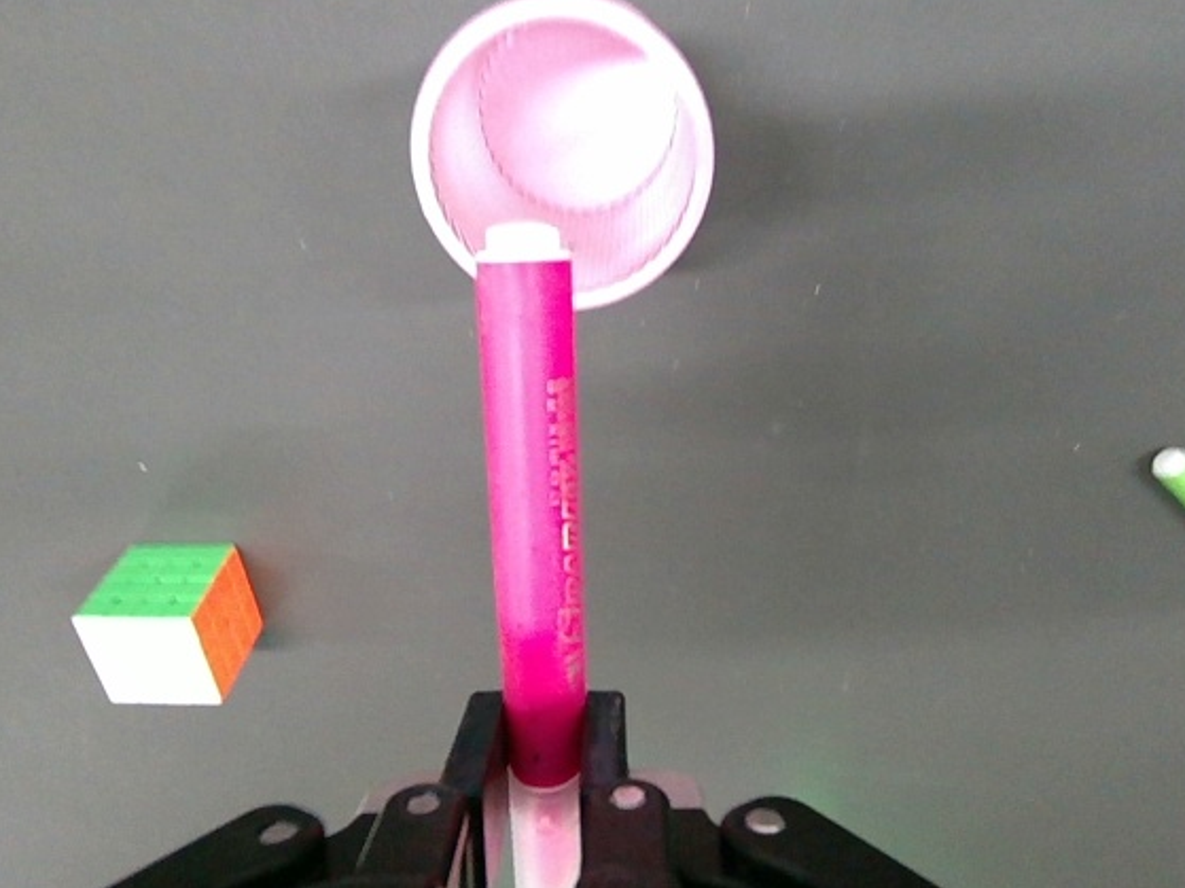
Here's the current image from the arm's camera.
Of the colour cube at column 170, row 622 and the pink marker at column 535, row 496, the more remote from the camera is the colour cube.
